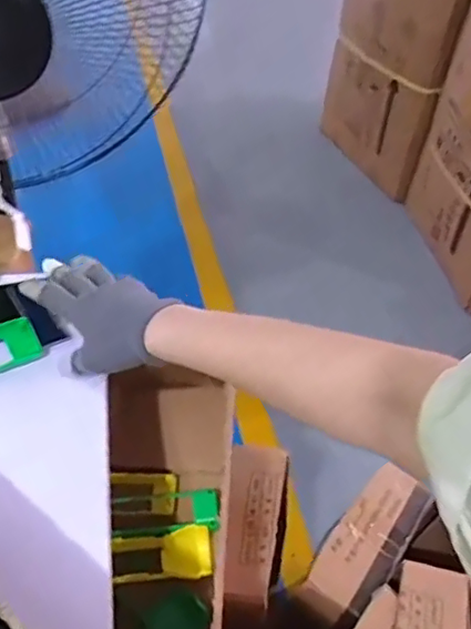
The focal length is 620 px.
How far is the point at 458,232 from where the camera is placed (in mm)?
1550

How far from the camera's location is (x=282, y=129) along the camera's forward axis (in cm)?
167.9

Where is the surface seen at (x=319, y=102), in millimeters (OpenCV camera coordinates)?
(259, -649, 1952)

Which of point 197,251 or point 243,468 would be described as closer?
point 243,468

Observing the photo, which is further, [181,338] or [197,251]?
[197,251]

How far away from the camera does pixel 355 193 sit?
161.8 cm

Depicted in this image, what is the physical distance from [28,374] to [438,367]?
0.36 metres

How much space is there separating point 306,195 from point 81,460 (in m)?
1.30

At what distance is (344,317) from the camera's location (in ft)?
5.54

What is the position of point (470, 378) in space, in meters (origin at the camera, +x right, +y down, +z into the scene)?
(0.111, 0.031, 0.294)

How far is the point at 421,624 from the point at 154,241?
1.24m

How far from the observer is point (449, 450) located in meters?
0.28

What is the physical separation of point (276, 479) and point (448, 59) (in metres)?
1.13

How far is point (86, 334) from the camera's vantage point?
1.707 ft

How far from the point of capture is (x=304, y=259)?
1.72 meters

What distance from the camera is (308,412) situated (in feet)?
1.32

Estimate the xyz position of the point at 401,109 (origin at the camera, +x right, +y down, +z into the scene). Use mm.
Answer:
(443, -546, 1697)

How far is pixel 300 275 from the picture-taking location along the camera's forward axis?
5.691 feet

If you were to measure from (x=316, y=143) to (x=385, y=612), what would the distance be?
127.1 cm

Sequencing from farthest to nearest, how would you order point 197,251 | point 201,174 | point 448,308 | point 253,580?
point 201,174
point 197,251
point 448,308
point 253,580

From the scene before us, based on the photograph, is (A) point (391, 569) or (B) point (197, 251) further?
(B) point (197, 251)

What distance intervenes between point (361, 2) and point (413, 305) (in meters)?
0.76

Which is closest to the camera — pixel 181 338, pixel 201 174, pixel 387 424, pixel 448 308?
pixel 387 424
